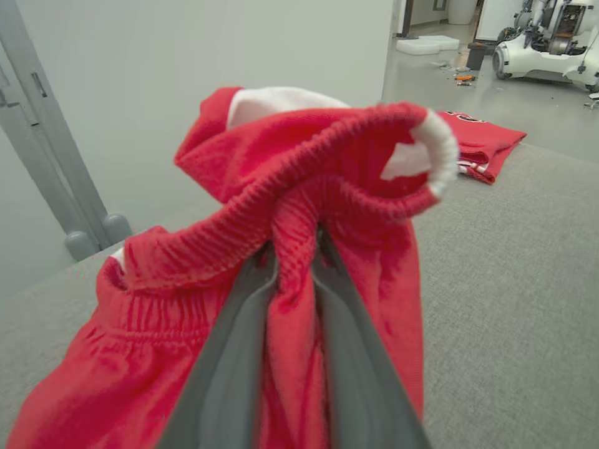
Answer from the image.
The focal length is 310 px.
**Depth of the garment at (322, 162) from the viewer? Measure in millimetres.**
86

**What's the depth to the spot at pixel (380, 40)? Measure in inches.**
37.3

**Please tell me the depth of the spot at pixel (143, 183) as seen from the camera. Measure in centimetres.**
59.7

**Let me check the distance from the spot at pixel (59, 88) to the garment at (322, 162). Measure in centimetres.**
54.5

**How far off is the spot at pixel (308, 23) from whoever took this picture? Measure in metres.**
0.721

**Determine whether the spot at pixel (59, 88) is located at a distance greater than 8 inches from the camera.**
yes

